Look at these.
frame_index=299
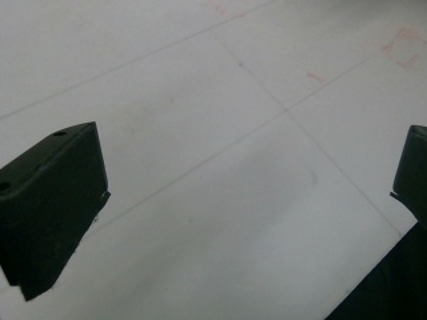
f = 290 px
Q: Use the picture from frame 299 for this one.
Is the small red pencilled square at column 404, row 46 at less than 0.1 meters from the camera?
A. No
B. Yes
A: A
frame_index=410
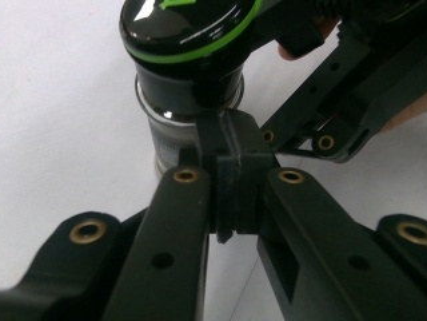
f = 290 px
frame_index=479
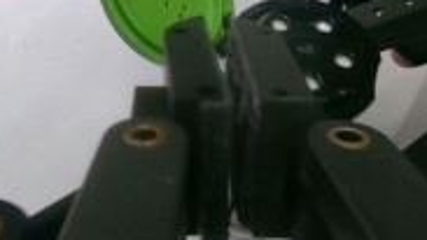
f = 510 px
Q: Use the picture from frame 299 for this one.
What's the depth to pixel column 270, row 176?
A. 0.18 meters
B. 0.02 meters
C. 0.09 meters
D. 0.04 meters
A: A
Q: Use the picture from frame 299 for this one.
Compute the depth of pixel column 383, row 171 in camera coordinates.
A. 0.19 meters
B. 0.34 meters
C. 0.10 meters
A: A
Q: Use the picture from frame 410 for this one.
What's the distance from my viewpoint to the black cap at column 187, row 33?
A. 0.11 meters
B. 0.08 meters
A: B
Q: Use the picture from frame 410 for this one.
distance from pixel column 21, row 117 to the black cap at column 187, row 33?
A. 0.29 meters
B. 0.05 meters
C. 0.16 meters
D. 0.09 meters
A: C
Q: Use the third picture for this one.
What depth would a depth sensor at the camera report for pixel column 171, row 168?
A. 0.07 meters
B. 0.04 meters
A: A
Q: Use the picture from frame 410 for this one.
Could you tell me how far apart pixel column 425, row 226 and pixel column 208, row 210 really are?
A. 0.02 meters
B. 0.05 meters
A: B
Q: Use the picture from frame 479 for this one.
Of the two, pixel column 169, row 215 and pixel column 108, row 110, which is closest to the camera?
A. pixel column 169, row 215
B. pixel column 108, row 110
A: A
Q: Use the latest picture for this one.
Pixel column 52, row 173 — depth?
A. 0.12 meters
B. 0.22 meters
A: B
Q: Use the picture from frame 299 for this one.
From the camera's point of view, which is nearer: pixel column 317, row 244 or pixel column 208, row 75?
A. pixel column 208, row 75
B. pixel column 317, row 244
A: B
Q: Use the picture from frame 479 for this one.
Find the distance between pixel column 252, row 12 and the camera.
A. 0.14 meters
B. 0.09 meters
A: A
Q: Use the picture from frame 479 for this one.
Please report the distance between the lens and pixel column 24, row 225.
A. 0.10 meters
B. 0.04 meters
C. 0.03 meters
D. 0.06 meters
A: D
